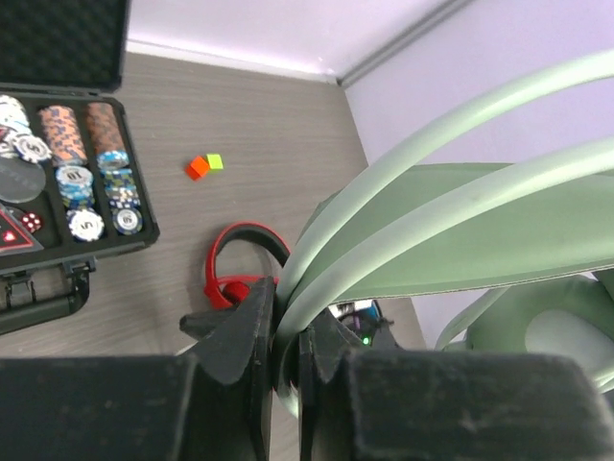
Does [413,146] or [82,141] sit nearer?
[413,146]

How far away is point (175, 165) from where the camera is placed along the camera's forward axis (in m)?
0.65

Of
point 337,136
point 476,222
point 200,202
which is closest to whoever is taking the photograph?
point 476,222

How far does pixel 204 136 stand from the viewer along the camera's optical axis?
0.71m

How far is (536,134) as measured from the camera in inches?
31.50

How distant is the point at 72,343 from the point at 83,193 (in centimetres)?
18.1

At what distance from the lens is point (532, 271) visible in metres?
0.11

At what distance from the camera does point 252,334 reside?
0.08m

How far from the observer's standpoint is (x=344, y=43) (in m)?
0.91

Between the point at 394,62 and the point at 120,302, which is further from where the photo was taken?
the point at 394,62

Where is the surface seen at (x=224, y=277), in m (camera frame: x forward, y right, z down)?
(0.652, -0.132, 0.074)

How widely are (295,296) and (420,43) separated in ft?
3.14

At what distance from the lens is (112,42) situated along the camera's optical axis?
0.52 metres

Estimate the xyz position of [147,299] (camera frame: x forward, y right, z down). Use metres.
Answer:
(0.561, -0.221, 0.095)

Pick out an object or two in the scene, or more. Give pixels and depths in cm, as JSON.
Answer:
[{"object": "pale green headband", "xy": [479, 206], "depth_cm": 8.5}]

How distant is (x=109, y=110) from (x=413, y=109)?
2.194 feet

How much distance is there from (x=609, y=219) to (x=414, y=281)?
0.170 feet

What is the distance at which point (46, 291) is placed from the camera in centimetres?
47.5
